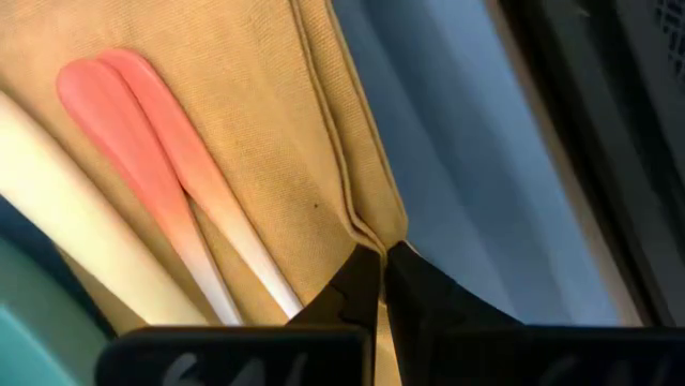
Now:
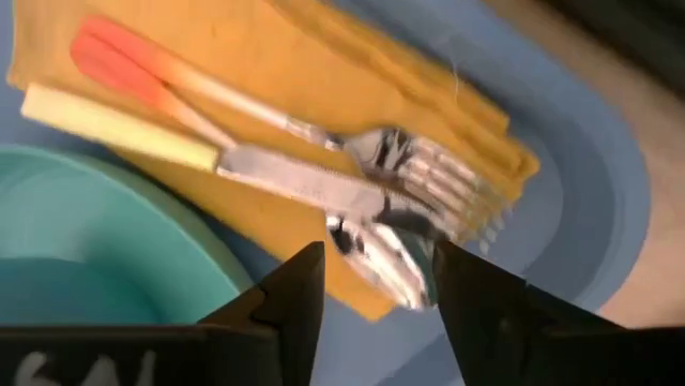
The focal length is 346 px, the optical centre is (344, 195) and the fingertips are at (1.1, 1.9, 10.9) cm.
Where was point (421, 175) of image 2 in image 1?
out of view
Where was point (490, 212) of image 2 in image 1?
out of view
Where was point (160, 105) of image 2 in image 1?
[168, 224]
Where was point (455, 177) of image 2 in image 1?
out of view
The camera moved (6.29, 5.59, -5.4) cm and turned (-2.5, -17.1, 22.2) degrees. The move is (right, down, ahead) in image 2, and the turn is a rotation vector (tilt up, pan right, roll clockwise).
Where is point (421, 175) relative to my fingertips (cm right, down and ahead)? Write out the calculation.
In image 1: out of view, so can't triangulate
Depth ≈ 13.1 cm
Right of the camera = (x − centre x) × depth / focal length = (421 − 344) × 13.1 / 346 = 2.9 cm
Down from the camera = (y − centre y) × depth / focal length = (175 − 195) × 13.1 / 346 = -0.8 cm
Offset = (right, down, depth) − fingertips = (2.9, -0.8, 13.1) − (1.1, 1.9, 10.9) = (1.8, -2.7, 2.2) cm
Between the fingers? no
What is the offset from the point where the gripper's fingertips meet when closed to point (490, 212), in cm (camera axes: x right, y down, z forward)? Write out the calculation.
In image 1: out of view, so can't triangulate
Depth ≈ 12.8 cm
Right of the camera = (x − centre x) × depth / focal length = (490 − 344) × 12.8 / 346 = 5.4 cm
Down from the camera = (y − centre y) × depth / focal length = (212 − 195) × 12.8 / 346 = 0.6 cm
Offset = (right, down, depth) − fingertips = (5.4, 0.6, 12.8) − (1.1, 1.9, 10.9) = (4.3, -1.3, 1.9) cm
Between the fingers? no
